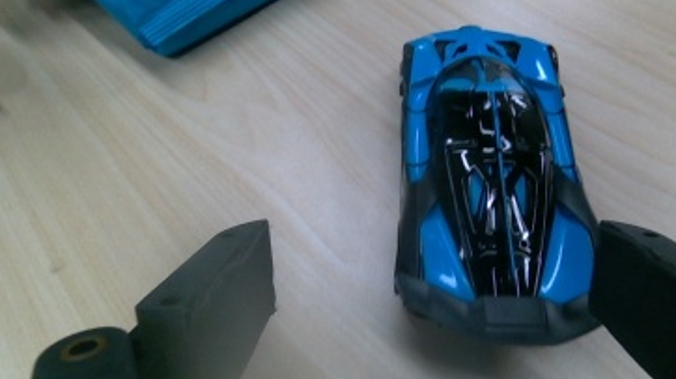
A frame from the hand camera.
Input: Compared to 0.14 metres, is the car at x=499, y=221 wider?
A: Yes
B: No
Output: B
